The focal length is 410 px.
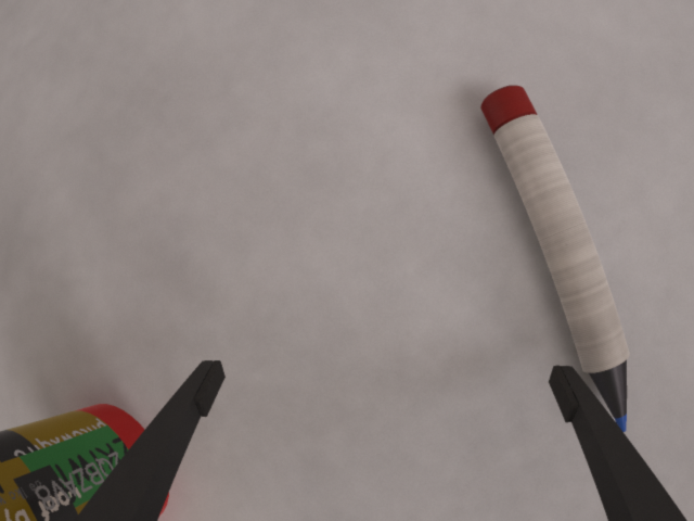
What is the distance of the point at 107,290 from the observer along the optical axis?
0.146 m

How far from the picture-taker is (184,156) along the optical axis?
144 millimetres

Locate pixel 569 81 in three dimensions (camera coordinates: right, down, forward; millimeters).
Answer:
(79, -65, 121)

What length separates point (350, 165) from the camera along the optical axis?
13.2cm

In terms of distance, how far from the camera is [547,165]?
4.14 inches

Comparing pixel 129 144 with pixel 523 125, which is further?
pixel 129 144

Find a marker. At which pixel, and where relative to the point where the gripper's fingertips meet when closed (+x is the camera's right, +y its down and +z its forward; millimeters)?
(563, 242), offset (50, -37, -5)

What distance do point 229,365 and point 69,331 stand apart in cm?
8.3

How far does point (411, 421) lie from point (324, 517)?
48 mm

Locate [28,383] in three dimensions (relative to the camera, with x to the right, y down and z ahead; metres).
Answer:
(-0.159, 0.060, 0.153)

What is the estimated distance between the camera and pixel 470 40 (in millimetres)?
129

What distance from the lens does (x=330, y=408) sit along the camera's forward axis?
0.414ft

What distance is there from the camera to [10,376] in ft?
0.513

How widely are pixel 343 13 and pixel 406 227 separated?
3.49 inches

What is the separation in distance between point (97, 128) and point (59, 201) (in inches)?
1.48

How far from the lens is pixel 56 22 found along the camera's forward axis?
175 mm

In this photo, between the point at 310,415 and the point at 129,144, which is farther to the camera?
the point at 129,144
